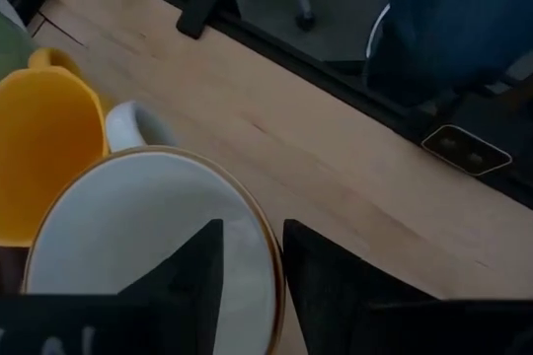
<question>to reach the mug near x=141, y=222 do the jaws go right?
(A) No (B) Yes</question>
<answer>A</answer>
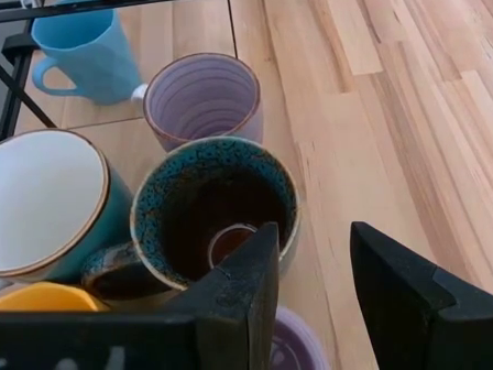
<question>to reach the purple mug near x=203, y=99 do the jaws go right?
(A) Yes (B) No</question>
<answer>B</answer>
